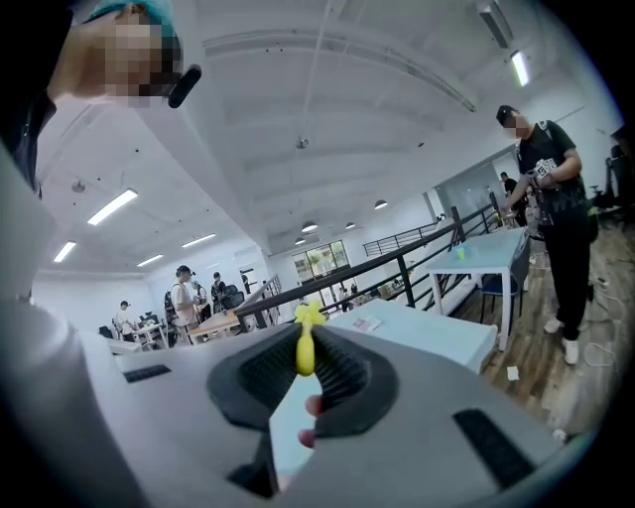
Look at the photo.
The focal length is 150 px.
How much farther than pixel x=384, y=136 is pixel x=276, y=198 from the camera in feet? Return JSON.
Answer: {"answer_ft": 5.0}
How much farther than pixel x=191, y=133 is pixel x=237, y=277 from the camera in feet? Return JSON.
Answer: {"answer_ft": 14.2}
How much farther than pixel x=293, y=158 is pixel x=222, y=236 from the camera in feet? Return JSON.
Answer: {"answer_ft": 6.4}
Find the depth of pixel x=393, y=127. (in feet) Return JSON.
Answer: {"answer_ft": 8.9}
